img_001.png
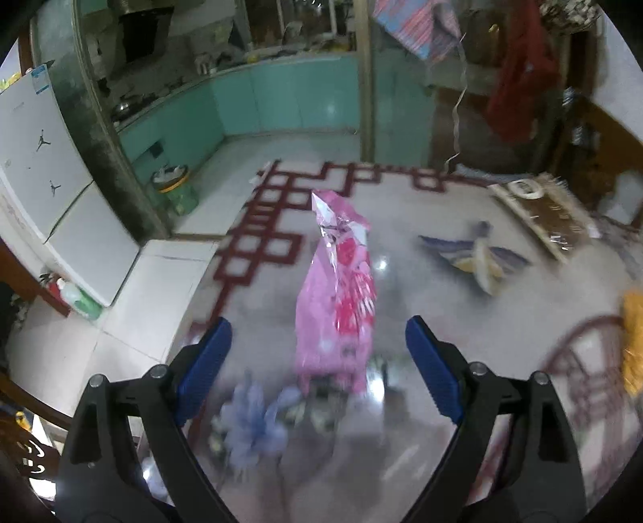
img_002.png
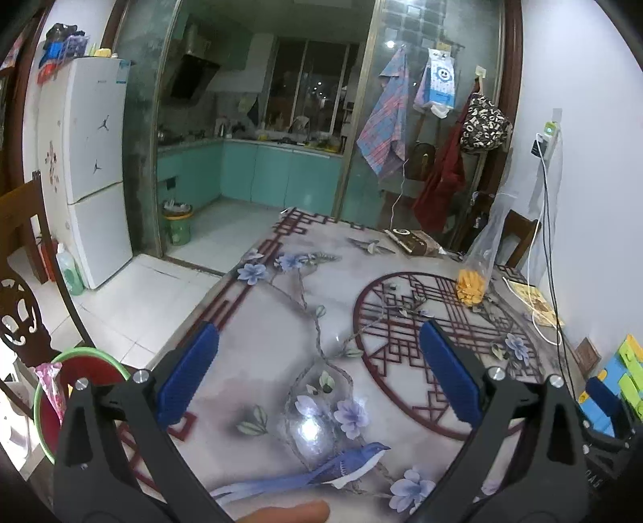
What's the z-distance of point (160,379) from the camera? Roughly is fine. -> 63 millimetres.
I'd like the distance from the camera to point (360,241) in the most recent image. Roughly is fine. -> 666 millimetres.
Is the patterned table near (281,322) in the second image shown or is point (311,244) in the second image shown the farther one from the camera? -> Point (311,244) in the second image shown.
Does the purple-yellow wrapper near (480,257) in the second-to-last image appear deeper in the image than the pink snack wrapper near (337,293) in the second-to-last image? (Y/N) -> Y.
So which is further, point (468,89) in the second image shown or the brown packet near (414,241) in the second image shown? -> Point (468,89) in the second image shown.
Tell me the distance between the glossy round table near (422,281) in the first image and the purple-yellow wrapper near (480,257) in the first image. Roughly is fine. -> 73 millimetres.
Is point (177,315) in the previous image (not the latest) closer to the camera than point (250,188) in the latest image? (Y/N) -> Y.
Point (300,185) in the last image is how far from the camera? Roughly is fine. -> 2634 millimetres.
